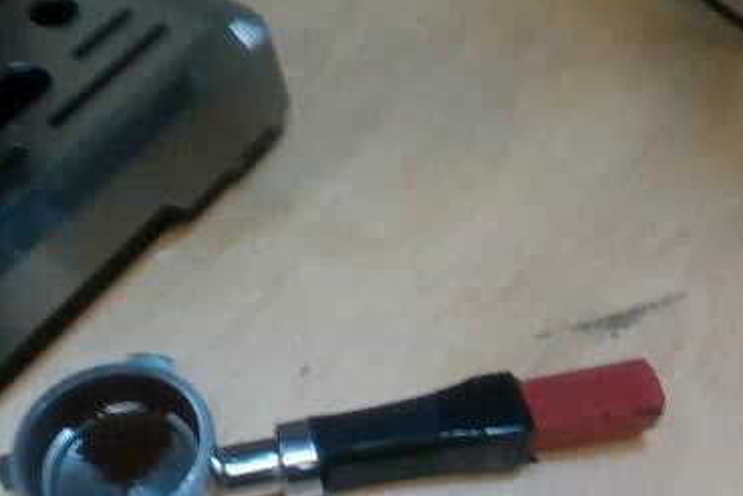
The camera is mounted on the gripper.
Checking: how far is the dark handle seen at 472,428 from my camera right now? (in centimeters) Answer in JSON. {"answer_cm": 39.4}
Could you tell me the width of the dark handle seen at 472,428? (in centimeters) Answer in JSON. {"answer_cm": 2.5}
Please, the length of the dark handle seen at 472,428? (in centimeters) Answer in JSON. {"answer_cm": 6.9}
